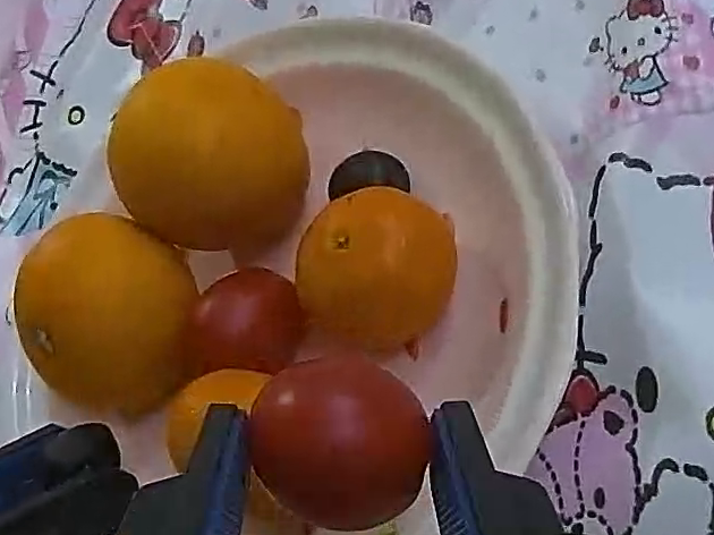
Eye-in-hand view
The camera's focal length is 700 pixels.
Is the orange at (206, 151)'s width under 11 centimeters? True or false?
True.
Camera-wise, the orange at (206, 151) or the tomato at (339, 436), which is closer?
the tomato
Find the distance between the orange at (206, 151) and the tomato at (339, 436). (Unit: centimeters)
That's roughly 10.8 centimeters.
